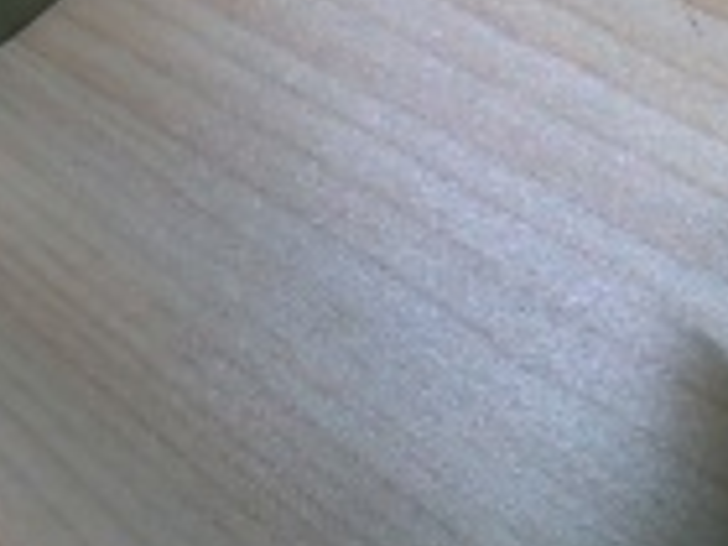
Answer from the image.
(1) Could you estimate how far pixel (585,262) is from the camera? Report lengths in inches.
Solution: Somewhere near 4.4 in.
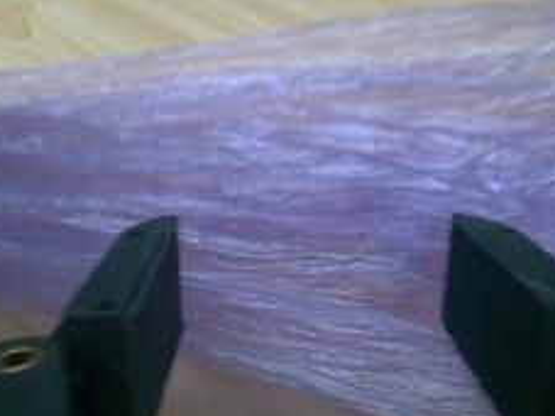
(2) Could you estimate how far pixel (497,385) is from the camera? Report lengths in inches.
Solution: Somewhere near 3.3 in.
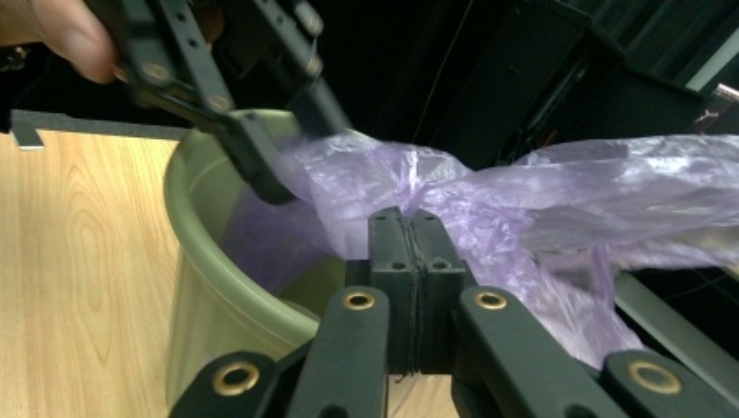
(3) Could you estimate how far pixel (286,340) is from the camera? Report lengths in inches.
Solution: Somewhere near 5.8 in.
